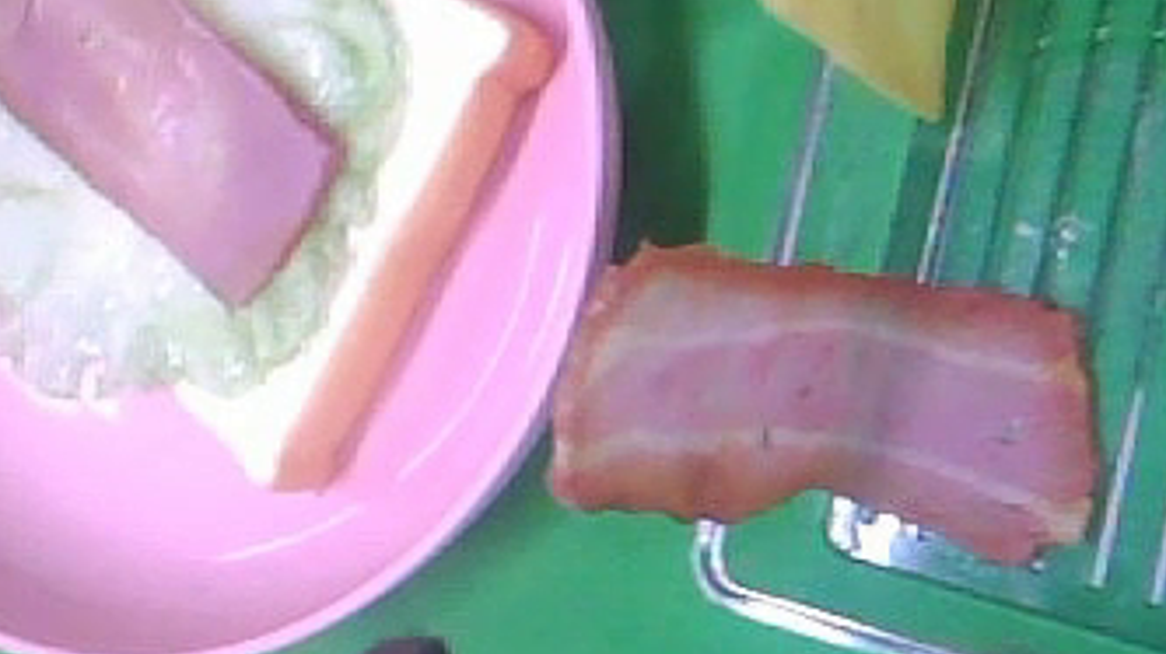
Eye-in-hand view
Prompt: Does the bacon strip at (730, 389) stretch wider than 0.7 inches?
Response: Yes

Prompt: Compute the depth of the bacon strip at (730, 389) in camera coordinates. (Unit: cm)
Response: Roughly 28.8 centimetres

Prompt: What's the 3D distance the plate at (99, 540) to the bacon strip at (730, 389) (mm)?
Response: Roughly 171 millimetres

